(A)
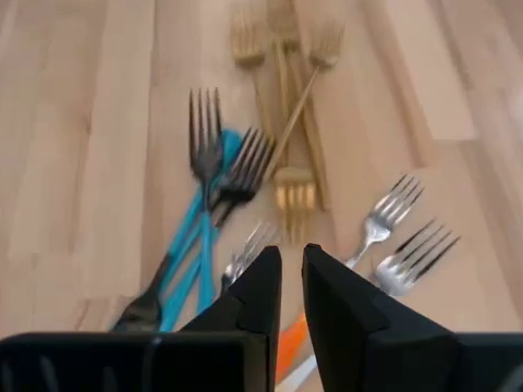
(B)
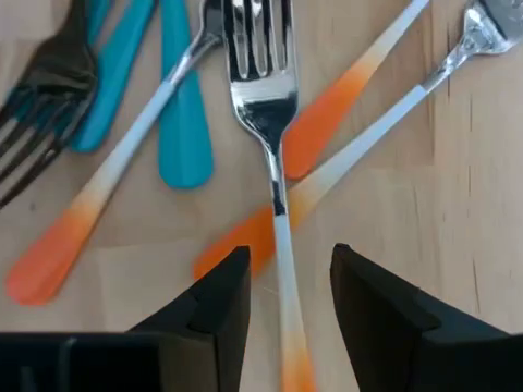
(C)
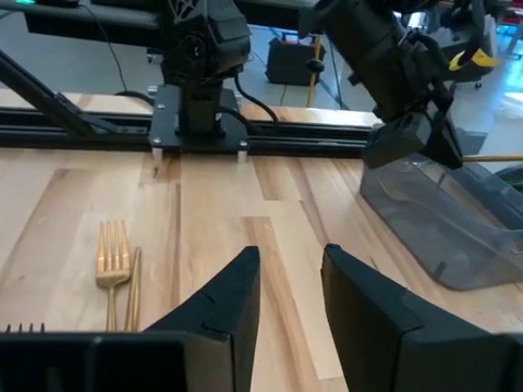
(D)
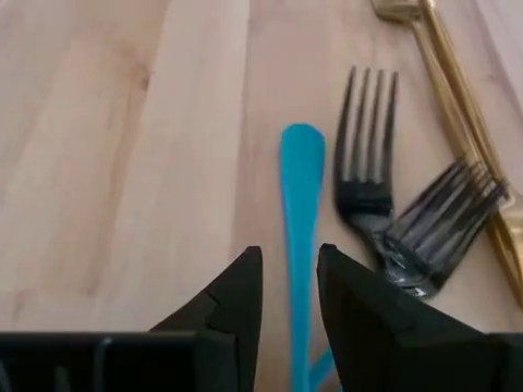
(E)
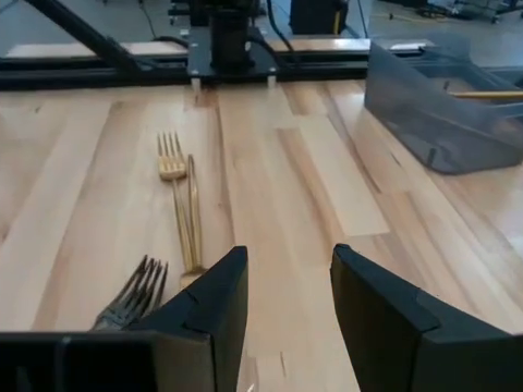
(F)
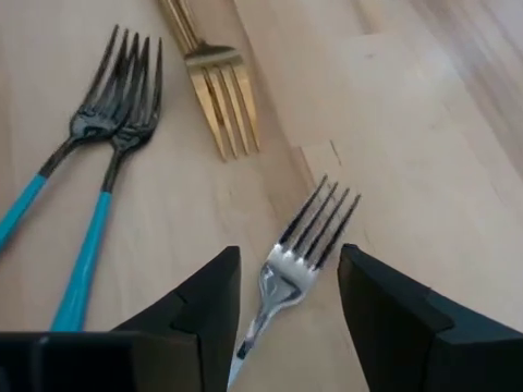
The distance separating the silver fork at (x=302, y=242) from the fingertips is 4 centimetres.
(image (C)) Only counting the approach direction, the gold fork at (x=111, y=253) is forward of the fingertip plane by 17 centimetres.
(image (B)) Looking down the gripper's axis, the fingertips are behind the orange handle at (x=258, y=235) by 2 centimetres.
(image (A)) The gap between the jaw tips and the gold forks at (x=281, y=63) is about 25 centimetres.
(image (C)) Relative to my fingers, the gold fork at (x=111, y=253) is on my left.
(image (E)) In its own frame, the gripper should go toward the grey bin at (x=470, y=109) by 18 centimetres right and 2 centimetres up.
